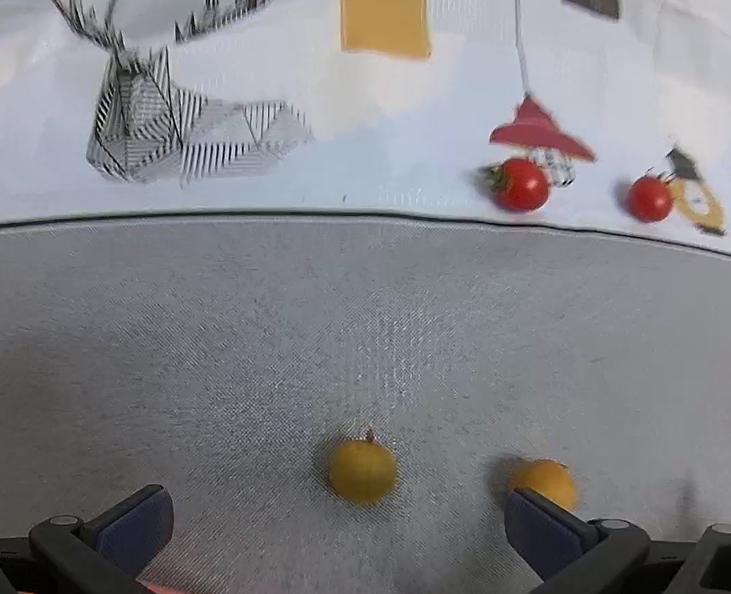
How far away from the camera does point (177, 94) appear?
269mm

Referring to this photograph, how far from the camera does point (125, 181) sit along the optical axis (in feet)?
0.805

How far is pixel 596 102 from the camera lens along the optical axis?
0.337 m

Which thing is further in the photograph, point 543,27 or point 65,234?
point 543,27

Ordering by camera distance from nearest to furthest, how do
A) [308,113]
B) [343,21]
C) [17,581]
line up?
1. [17,581]
2. [308,113]
3. [343,21]

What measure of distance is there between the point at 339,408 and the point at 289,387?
0.077 feet

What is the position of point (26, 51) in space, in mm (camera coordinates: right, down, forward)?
(-226, -180, 264)

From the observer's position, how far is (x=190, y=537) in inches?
7.03

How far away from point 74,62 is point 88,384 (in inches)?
8.40

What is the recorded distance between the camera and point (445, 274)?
0.253 m

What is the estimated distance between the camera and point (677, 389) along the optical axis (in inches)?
9.85

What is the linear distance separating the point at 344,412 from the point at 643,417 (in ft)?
0.527

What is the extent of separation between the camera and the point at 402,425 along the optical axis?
8.49 inches

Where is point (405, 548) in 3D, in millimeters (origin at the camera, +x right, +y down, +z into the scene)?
(17, 102, 191)

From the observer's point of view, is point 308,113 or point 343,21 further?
point 343,21

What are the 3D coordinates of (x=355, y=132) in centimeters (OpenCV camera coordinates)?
(-0.5, -9.5, 28.3)

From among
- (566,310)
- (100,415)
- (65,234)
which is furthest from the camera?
(566,310)

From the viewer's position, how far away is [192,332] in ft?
0.711

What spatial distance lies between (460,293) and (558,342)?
0.188 feet

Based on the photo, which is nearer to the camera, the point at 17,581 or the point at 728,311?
the point at 17,581

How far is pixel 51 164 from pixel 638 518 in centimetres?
36.4

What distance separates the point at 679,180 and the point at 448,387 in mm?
266

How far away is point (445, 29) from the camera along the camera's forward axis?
32.1 cm
